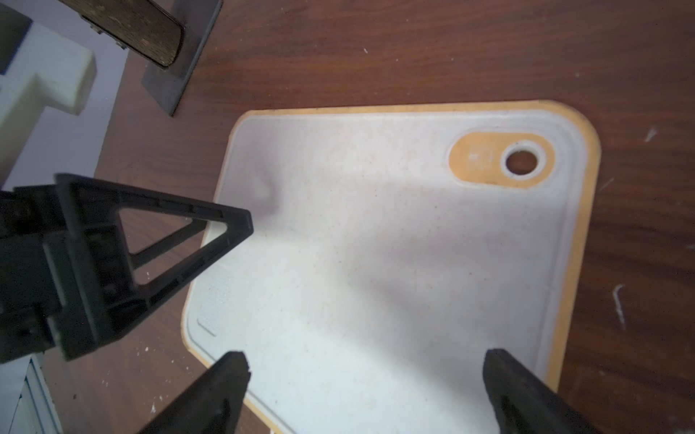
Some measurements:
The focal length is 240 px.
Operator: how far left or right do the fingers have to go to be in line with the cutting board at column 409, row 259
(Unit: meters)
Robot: My estimate is 0.03 m right.
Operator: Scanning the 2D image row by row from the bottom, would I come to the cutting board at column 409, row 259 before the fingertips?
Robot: No.
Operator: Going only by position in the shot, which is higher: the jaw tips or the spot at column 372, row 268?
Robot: The spot at column 372, row 268 is higher in the shot.
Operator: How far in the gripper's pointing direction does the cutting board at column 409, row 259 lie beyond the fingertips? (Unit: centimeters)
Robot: 4 cm ahead.
